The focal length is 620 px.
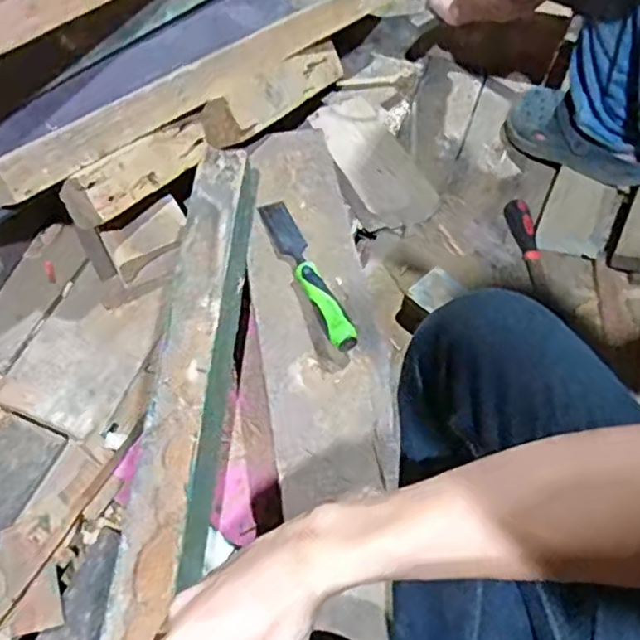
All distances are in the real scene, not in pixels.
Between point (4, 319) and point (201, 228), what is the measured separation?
34.4 cm

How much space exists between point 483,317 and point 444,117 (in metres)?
0.814

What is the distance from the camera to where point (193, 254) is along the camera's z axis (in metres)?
0.689

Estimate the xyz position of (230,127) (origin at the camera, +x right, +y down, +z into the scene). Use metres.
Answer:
(-0.126, -0.273, 0.876)

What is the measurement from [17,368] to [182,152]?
0.362 meters

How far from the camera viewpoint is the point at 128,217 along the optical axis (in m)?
0.851

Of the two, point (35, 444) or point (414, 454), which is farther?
point (35, 444)

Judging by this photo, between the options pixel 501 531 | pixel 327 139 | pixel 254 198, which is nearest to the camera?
pixel 501 531

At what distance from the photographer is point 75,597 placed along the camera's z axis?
0.662 meters

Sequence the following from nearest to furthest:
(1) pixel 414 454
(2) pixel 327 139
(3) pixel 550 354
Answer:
(3) pixel 550 354, (1) pixel 414 454, (2) pixel 327 139

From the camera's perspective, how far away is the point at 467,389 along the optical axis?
1.287ft

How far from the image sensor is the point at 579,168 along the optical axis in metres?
0.979

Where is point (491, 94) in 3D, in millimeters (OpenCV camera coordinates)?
(326, -430, 1176)

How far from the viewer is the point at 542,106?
40.21 inches

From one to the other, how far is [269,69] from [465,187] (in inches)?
14.24

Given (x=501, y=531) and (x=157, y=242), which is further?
(x=157, y=242)

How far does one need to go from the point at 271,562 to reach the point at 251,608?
0.99 inches

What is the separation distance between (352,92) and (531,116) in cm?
31.9

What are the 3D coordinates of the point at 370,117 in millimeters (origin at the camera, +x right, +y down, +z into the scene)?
(87, -346, 1055)

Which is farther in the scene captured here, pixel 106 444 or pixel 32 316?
pixel 32 316

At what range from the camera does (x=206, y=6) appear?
96.0 cm

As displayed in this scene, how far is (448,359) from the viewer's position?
15.79 inches

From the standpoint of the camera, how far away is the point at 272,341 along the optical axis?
73.8 cm
